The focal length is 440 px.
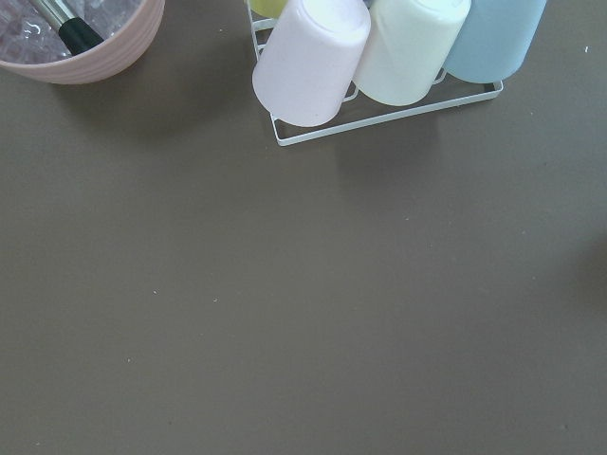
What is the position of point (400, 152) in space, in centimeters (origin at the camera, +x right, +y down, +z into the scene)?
(9.4, -7.6, 43.0)

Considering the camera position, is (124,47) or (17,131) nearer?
(124,47)

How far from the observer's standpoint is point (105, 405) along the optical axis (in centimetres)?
39.4

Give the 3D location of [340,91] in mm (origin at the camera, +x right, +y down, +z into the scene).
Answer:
(27, -102, 326)

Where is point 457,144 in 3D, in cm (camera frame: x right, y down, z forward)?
(15.0, -8.4, 43.1)

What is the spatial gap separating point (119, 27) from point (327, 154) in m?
0.22

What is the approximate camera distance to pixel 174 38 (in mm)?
455

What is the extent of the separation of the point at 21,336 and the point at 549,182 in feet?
1.70

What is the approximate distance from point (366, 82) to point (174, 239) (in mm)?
225

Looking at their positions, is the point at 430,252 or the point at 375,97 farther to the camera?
the point at 430,252

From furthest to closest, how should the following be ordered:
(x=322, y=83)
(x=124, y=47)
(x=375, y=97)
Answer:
(x=124, y=47)
(x=375, y=97)
(x=322, y=83)

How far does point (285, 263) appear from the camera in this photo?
41.4cm

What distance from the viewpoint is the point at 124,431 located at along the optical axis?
390 mm

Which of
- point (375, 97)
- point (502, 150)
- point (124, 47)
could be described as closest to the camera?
point (375, 97)

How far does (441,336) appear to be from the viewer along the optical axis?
40.0 cm

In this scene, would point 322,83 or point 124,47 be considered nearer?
point 322,83

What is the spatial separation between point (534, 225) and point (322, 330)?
0.22 meters

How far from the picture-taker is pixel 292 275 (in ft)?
1.35

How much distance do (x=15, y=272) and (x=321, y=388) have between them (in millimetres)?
306

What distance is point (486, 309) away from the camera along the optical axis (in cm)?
40.3

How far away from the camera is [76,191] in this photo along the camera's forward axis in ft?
1.41

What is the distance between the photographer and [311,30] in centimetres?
27.8

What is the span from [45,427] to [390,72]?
0.42 m
